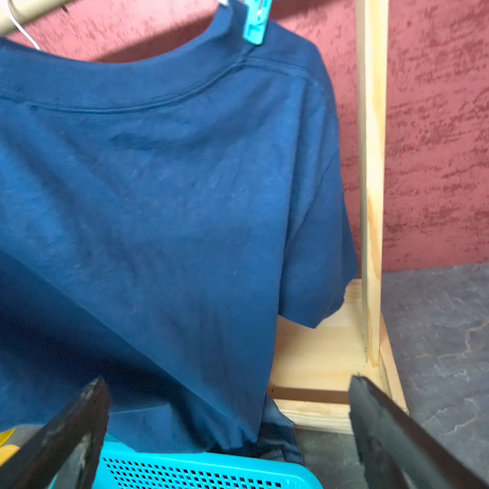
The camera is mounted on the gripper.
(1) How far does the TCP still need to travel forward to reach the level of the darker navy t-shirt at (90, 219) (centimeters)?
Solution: 12.3 cm.
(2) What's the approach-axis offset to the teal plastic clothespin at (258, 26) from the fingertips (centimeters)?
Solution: 18.2 cm.
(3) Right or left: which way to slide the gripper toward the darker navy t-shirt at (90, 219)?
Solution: Left.
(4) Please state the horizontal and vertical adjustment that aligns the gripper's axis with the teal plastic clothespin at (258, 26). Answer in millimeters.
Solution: Right: 22 mm; up: 128 mm.
